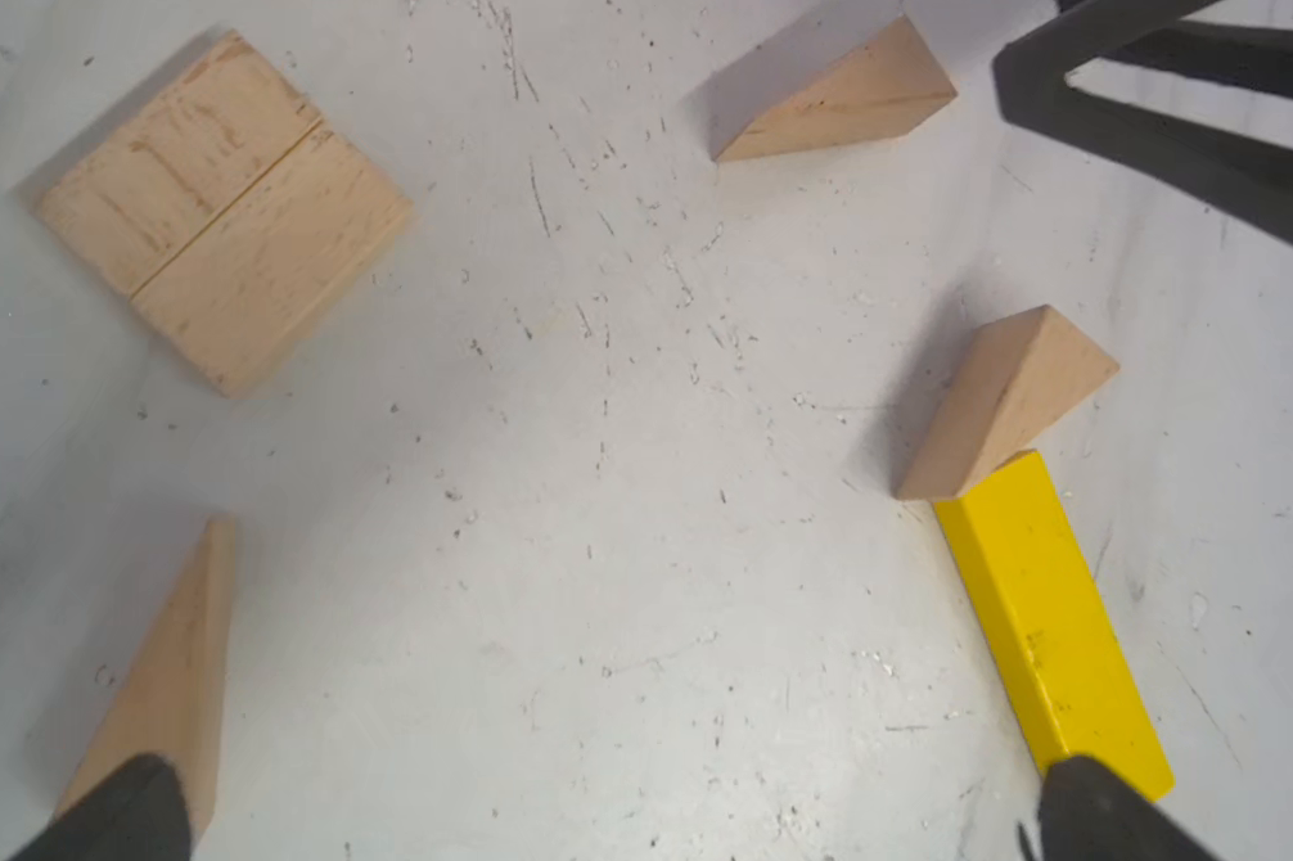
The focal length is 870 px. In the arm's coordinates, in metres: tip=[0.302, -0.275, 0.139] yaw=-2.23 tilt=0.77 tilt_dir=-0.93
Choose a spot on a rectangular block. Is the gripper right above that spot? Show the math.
Rectangular block: at (1022, 566)
Going straight down, the gripper lands at: (500, 683)
Offset right in the image ≈ 0.135 m
Offset up in the image ≈ 0.025 m
Image right, in the arm's axes = (cos(yaw), sin(yaw)) = (cos(-2.23), sin(-2.23)) = (-0.612, -0.790)
Image up, in the arm's axes = (-sin(yaw), cos(yaw)) = (0.790, -0.612)
Move = offset right × image right + offset up × image up = 0.135 × (-0.612, -0.790) + 0.025 × (0.790, -0.612) = (-0.063, -0.122) m
Goal = tip + move = (0.302, -0.275) + (-0.063, -0.122) = (0.239, -0.397) m
Distance to move = √((-0.063)² + (-0.122)²) = 0.137 m
Lined up (within 0.02 m)? 0.137 ≥ 0.02, so no
